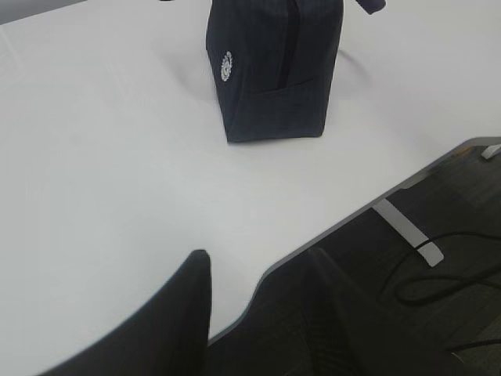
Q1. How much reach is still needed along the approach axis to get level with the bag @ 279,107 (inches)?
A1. approximately 12.4 inches

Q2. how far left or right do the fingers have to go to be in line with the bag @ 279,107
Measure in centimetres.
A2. right: 2.7 centimetres

